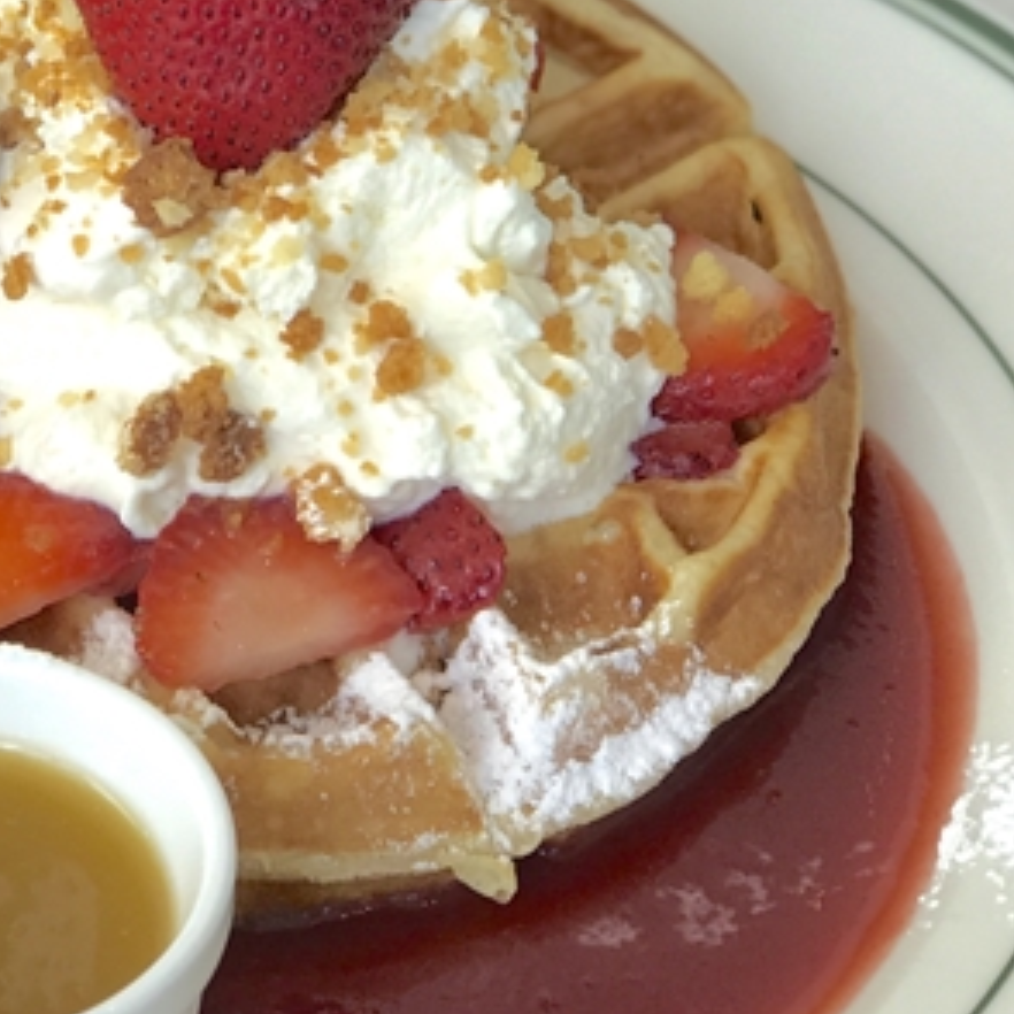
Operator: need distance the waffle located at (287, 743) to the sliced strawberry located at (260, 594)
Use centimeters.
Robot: 1.8 cm
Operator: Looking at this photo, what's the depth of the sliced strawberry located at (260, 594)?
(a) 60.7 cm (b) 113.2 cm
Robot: a
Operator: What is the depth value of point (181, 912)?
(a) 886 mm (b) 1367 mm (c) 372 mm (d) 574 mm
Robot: d
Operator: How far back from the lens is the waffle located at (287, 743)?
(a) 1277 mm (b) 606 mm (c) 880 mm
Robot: b
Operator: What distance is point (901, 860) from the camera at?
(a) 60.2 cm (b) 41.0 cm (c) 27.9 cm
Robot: a
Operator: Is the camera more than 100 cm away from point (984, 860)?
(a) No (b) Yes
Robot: a
